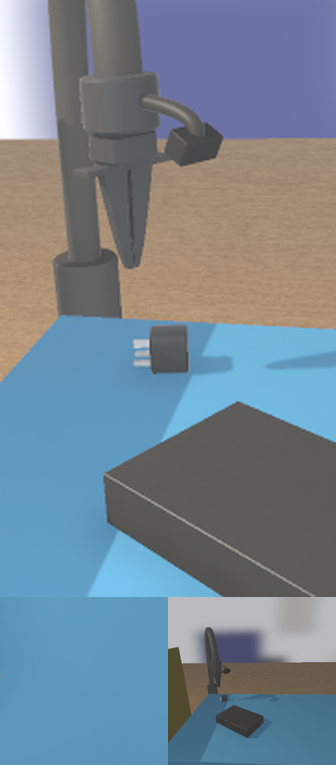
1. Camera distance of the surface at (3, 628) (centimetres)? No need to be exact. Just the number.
25
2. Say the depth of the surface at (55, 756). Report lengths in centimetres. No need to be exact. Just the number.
28
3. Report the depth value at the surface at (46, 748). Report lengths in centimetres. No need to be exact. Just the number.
28
